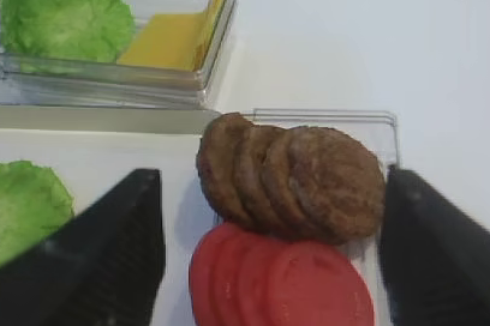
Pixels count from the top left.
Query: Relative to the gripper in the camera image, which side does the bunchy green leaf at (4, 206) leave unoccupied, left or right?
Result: right
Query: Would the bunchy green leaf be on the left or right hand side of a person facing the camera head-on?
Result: right
